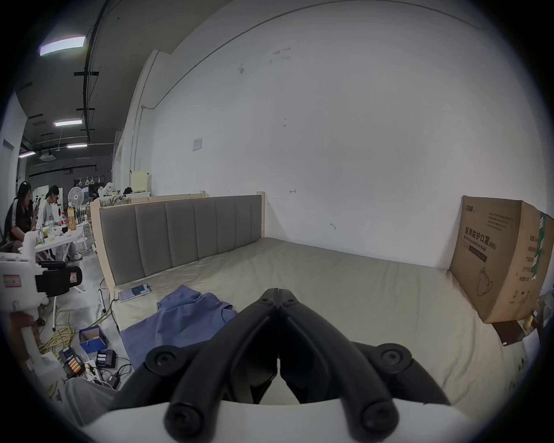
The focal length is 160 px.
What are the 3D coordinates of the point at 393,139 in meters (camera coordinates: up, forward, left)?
(0.529, 0.799, -0.752)

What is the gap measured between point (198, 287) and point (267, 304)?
64.8cm

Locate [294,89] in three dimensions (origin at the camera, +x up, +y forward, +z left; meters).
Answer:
(1.107, 1.077, -0.148)

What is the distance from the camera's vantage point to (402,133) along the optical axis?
2.470 feet

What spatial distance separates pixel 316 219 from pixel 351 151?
1.775 ft

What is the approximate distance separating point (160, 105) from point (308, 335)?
452.6cm

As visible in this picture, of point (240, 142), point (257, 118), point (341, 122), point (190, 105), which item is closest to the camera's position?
point (341, 122)

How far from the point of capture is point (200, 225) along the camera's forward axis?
87.1 centimetres

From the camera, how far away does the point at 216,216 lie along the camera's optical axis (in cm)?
95.7

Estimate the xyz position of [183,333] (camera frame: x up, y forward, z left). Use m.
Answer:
(-0.323, 0.352, 0.269)

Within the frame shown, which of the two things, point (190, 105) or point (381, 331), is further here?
point (190, 105)

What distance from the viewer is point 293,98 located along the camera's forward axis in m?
1.103

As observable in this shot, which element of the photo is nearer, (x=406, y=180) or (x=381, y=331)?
(x=381, y=331)

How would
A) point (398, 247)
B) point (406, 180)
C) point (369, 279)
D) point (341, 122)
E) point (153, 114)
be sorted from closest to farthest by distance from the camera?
point (369, 279) → point (406, 180) → point (398, 247) → point (341, 122) → point (153, 114)

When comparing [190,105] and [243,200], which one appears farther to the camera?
[190,105]

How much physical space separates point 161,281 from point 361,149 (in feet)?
4.460

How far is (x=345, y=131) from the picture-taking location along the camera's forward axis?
959 millimetres

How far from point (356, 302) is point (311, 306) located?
7.16 inches

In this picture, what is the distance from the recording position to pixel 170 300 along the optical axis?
455 millimetres

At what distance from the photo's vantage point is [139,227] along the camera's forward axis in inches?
22.41

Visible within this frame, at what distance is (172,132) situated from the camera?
2.175m

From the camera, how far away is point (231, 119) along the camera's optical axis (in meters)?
1.474

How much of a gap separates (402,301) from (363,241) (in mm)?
564
